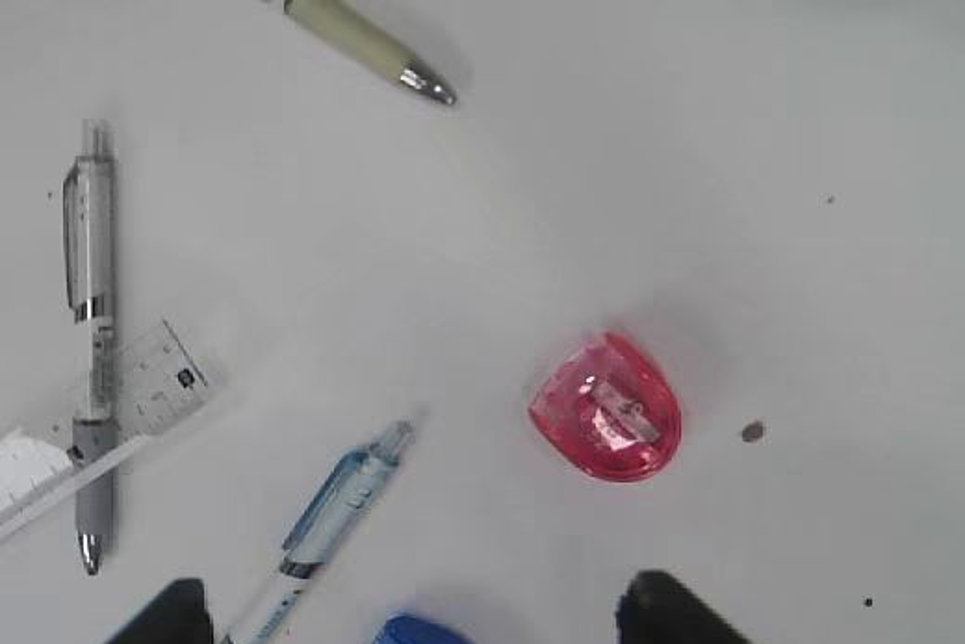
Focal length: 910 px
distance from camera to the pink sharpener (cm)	26.5
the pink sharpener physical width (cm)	4.1
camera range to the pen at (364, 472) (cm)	28.7
